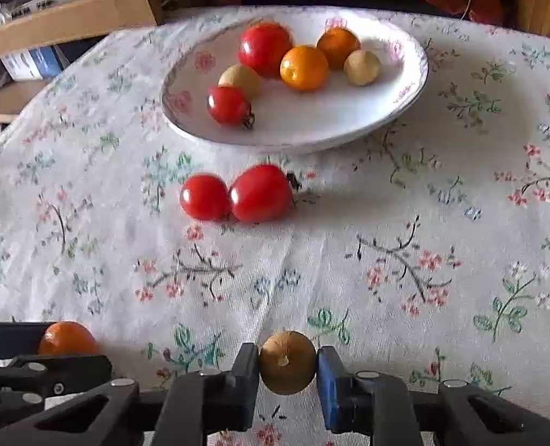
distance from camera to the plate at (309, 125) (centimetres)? It's roughly 25.7 cm from the lens.
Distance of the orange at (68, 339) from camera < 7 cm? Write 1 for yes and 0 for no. 0
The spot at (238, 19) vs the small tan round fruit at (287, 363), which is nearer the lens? The small tan round fruit at (287, 363) is closer to the camera.
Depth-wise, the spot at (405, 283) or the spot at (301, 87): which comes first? The spot at (405, 283) is in front.
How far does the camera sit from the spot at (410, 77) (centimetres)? That's 24.5 cm.
